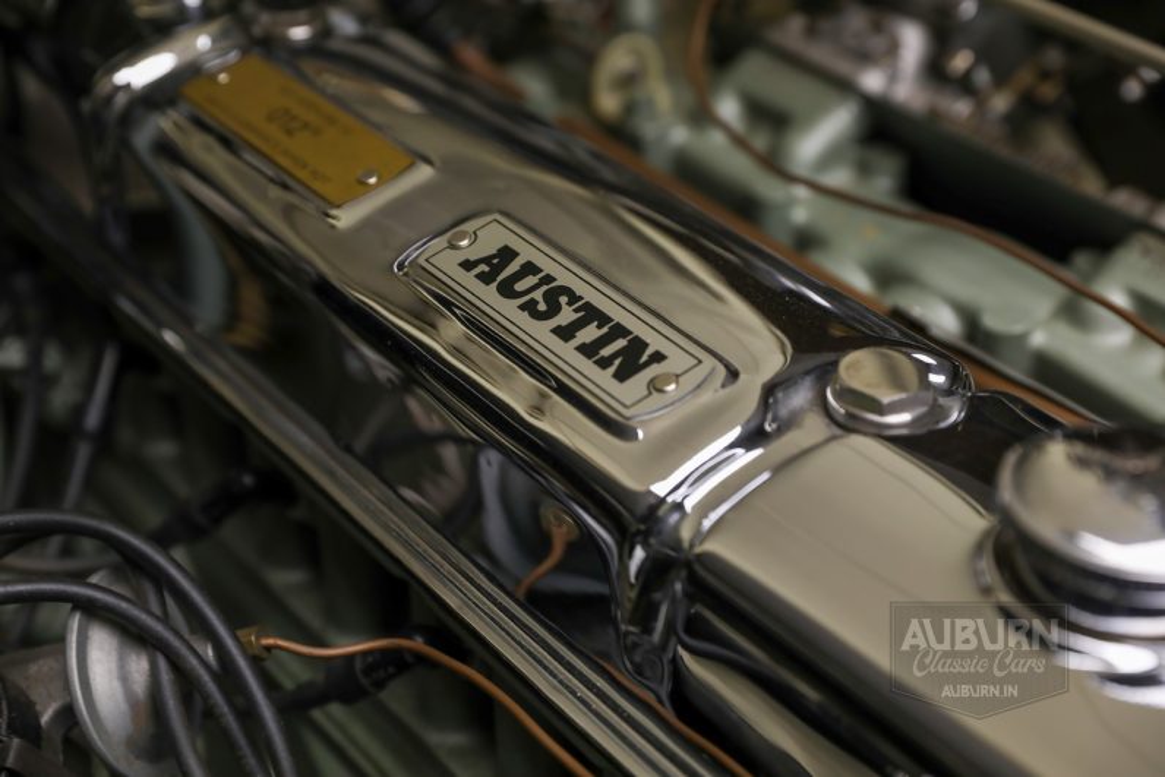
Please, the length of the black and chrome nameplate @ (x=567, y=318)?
7.9 cm

